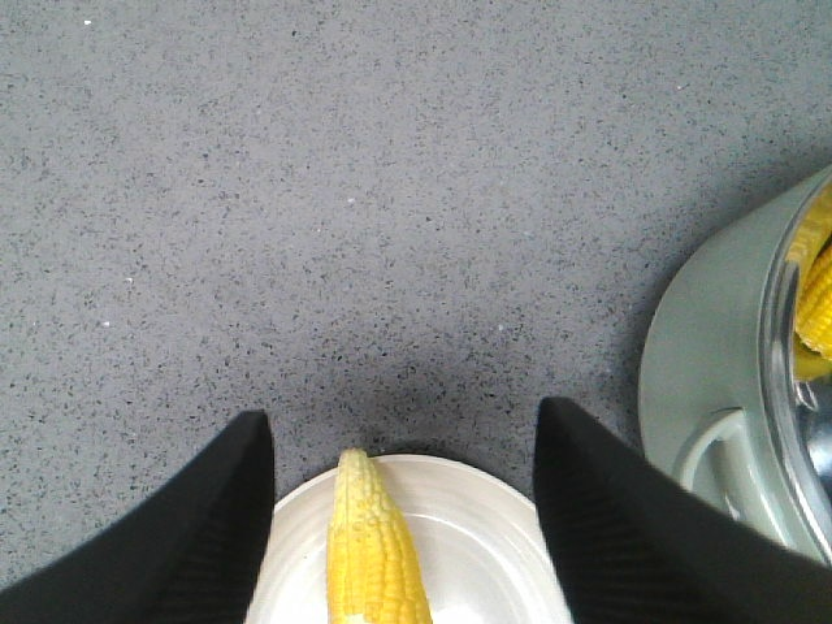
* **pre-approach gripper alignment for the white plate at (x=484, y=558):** 5 centimeters right, 18 centimeters down
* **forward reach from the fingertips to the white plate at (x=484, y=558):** 15 centimeters
